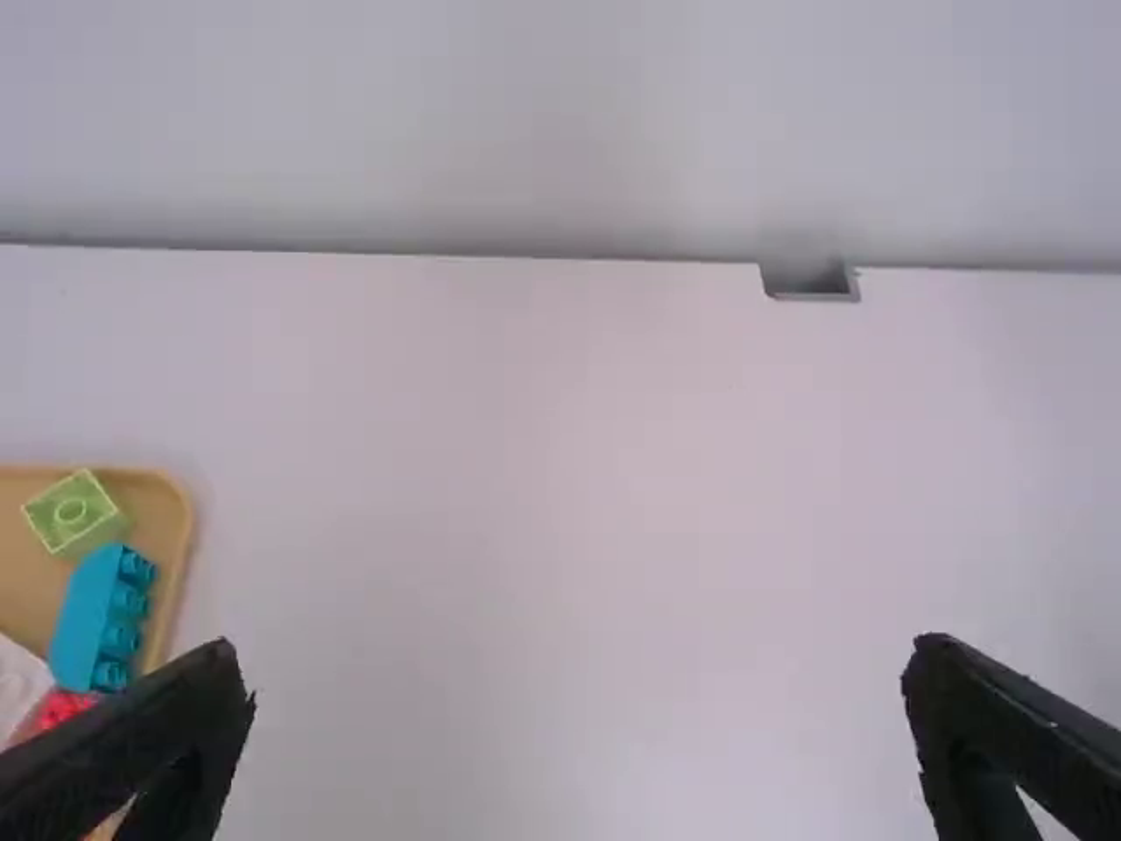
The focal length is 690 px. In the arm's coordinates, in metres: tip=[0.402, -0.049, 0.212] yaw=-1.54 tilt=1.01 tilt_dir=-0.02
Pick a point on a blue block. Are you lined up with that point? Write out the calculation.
Blue block: pixel (95, 643)
Where the gripper would land if it went straight down: (538, 794)
Error right in the image ≈ -0.188 m
Error up in the image ≈ 0.053 m
Image right, in the arm's axes = (cos(yaw), sin(yaw)) = (cos(-1.54), sin(-1.54)) = (0.031, -1.000)
Image up, in the arm's axes = (-sin(yaw), cos(yaw)) = (1.000, 0.031)
Move = error right × image right + error up × image up = -0.188 × (0.031, -1.000) + 0.053 × (1.000, 0.031) = (0.047, 0.190) m
Goal = tip + move = (0.402, -0.049) + (0.047, 0.190) = (0.449, 0.141) m
Length of the move = √(0.047² + 0.190²) = 0.196 m
Lined up (within 0.02 m)? 0.196 ≥ 0.02, so no
